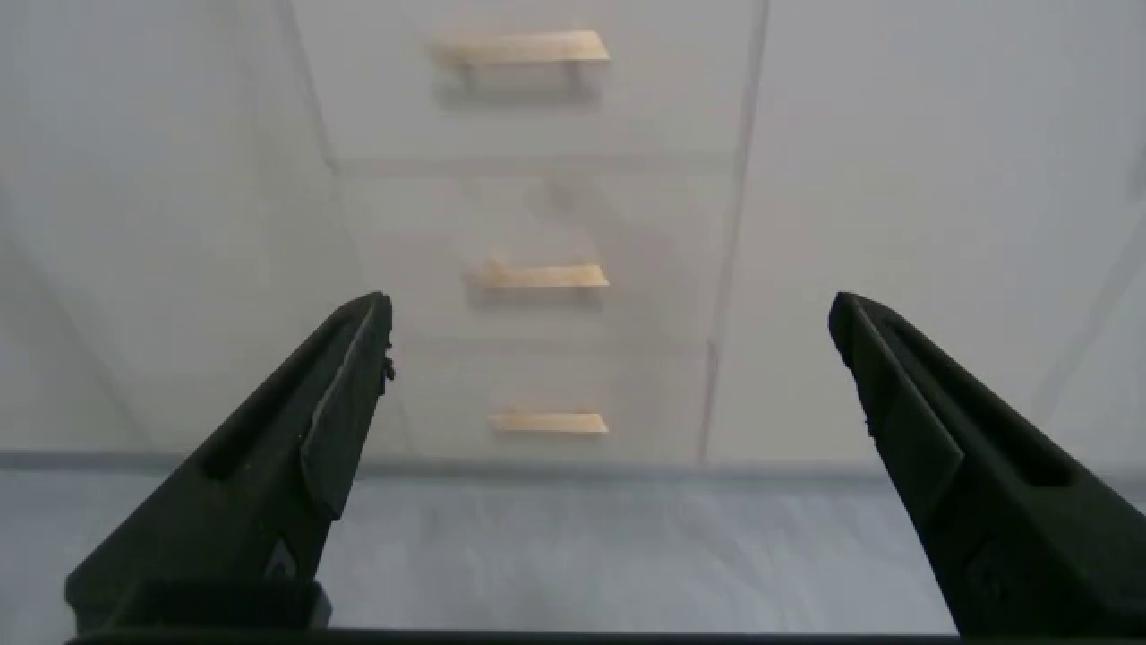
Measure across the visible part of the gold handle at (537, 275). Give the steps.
Physical span ≈ 14.7 cm
Endpoints: (473, 275), (604, 275)
Span in the image = 604 - 473 = 131 px
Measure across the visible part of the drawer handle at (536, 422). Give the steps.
Physical span ≈ 15.5 cm
Endpoints: (489, 421), (604, 424)
Span in the image = √((604 - 489)² + (424 - 421)²) = 115 px
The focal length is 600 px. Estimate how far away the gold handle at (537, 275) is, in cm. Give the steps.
Depth = focal length × physical span / span in the image = 600 × 14.7 / 131 = 67.3 cm
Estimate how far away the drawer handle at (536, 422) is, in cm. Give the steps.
Depth = focal length × physical span / span in the image = 600 × 15.5 / 115 = 80.9 cm
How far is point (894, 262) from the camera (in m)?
0.636
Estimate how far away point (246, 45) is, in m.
0.540
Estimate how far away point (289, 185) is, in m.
0.621
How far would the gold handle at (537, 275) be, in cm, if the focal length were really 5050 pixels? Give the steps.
Depth = focal length × physical span / span in the image = 5050 × 14.7 / 131 = 566.7 cm
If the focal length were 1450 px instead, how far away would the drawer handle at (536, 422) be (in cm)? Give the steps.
Depth = focal length × physical span / span in the image = 1450 × 15.5 / 115 = 195.4 cm
